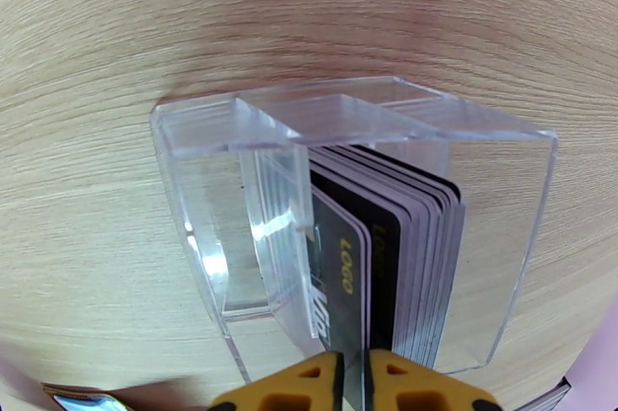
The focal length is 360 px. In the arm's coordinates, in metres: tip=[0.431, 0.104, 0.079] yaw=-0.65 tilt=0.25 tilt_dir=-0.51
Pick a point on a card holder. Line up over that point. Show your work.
Card holder: pixel (504, 174)
Spot straight below the gripper: (312, 233)
Error right in the picture ≈ 0.096 m
Error up in the picture ≈ 0.017 m
Picture right, in the arm's axes = (cos(yaw), sin(yaw)) = (cos(-0.65), sin(-0.65)) = (0.796, -0.605)
Picture up, in the arm's axes = (-sin(yaw), cos(yaw)) = (0.605, 0.796)
Move = error right × picture right + error up × picture up = 0.096 × (0.796, -0.605) + 0.017 × (0.605, 0.796) = (0.087, -0.045) m
New position = tip + move = (0.431, 0.104) + (0.087, -0.045) = (0.518, 0.059) m
Length of the move = √(0.087² + (-0.045)²) = 0.098 m
Lined up to begin with (within 0.02 m)? 0.098 ≥ 0.02, so no
